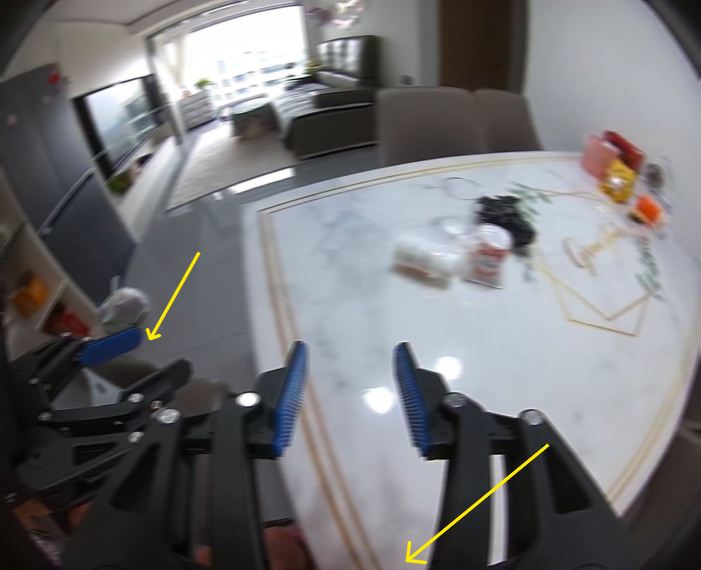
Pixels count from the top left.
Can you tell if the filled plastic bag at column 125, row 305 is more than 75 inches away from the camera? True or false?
false
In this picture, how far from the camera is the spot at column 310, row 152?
87.0 inches
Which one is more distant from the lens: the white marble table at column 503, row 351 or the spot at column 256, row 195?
the spot at column 256, row 195
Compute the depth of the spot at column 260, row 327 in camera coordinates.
13.4 inches
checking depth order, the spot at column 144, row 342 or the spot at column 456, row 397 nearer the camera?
the spot at column 456, row 397
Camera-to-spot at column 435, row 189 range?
20.2 inches
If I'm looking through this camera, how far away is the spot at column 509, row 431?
2.6 inches
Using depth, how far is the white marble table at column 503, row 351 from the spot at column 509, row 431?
10.5 inches
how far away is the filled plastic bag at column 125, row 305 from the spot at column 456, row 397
67.5 inches
